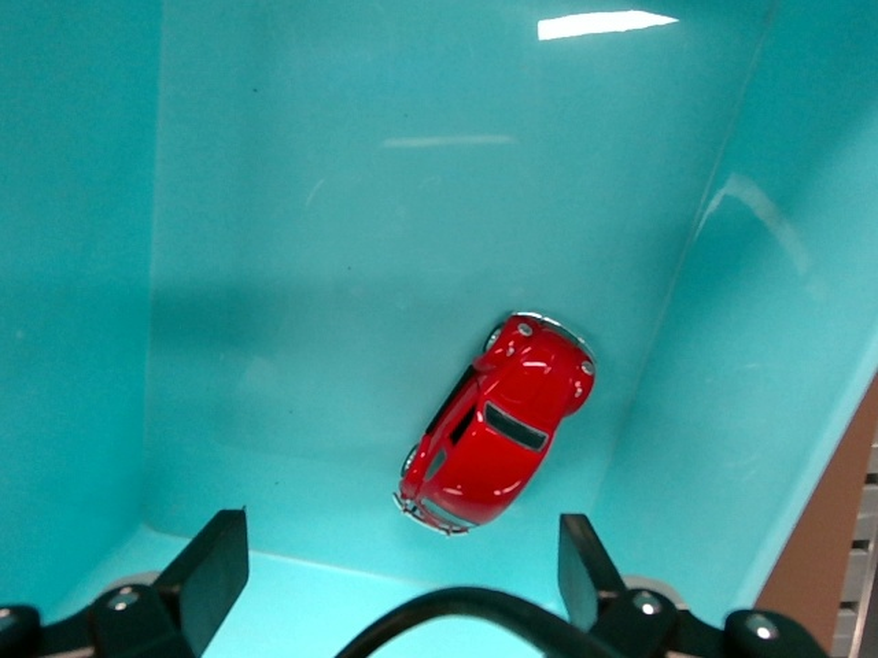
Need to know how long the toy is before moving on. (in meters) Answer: 0.114 metres
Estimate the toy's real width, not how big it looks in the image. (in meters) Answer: 0.048 metres
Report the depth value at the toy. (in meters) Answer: 0.221 metres
